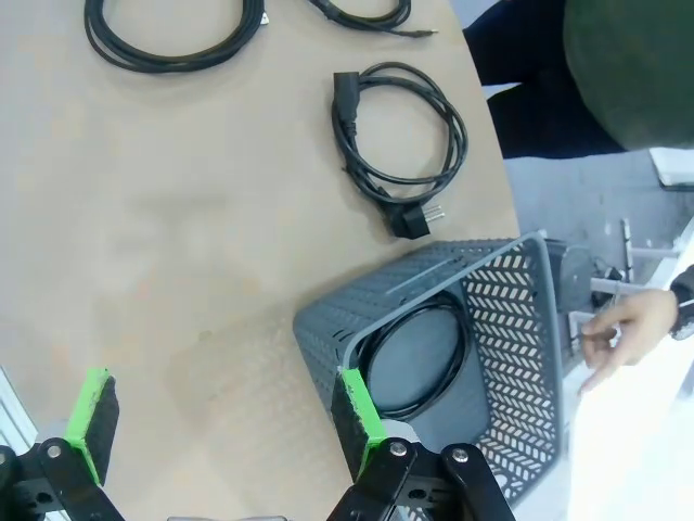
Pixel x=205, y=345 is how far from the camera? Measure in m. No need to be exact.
About 0.34 metres from the camera.

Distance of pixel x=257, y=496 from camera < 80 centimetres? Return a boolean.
true

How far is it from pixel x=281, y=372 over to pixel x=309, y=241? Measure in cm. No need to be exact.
Around 12 centimetres, point to point.

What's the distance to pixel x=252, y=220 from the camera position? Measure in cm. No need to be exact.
Close to 34 centimetres.

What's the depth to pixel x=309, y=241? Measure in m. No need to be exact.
Estimated at 0.34 metres.

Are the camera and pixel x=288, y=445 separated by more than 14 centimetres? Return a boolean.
true

